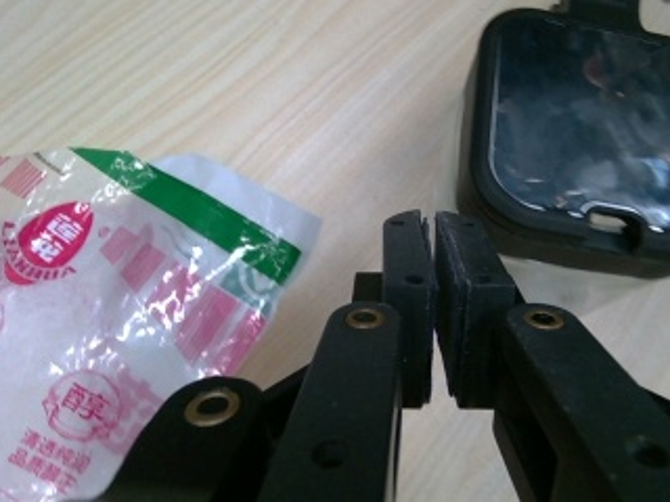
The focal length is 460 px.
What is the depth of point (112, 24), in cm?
22.5
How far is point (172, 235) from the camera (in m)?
0.137
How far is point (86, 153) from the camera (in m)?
0.146
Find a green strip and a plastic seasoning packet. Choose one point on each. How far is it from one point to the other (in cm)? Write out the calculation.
Green strip: at (204, 214), depth ≈ 13.9 cm
Plastic seasoning packet: at (128, 260), depth ≈ 13.5 cm
Gap in the image plane ≈ 2.5 cm
Depth gap = 13.9 - 13.5 = 0.4 cm
Straight-line distance = √(gap in the image plane² + depth gap²) = √(2.5² + 0.4²) = 2.5 cm
